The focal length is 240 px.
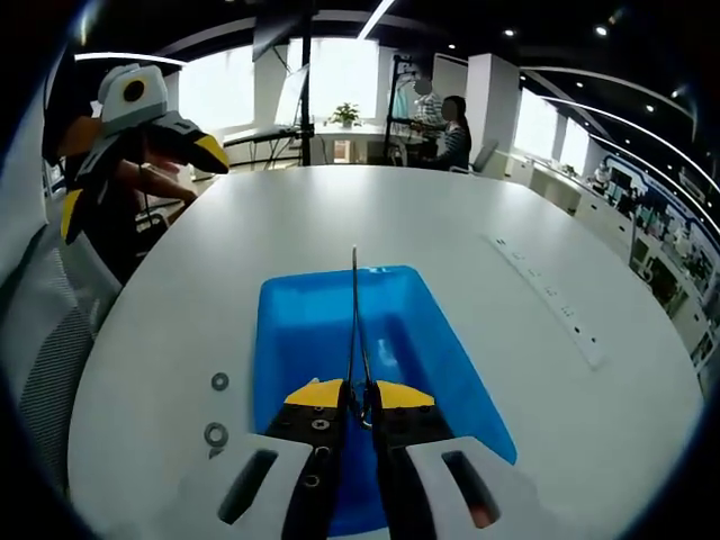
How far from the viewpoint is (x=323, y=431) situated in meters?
0.064

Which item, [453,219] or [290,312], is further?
[453,219]

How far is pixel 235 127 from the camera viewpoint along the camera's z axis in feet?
10.454

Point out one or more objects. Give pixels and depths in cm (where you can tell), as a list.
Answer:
- tweezers (354, 315)
- container (305, 326): 19.2 cm

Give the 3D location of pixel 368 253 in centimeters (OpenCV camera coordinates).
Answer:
(0.9, -2.6, 29.7)

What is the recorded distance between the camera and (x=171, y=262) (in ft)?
0.854

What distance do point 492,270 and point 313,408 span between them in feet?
0.952

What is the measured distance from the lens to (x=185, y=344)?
16.8cm

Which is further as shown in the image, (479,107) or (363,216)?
(479,107)

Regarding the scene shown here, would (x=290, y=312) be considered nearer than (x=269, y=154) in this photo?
Yes

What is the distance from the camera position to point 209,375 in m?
0.151

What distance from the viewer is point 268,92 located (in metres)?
2.939

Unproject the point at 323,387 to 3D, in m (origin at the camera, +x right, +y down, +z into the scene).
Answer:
(-0.017, 0.050, 0.097)

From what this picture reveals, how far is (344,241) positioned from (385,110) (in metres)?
4.180

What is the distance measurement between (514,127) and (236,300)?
4.777 m

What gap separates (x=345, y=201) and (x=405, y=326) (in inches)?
12.01

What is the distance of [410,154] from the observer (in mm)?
2060

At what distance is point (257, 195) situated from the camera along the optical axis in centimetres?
45.7
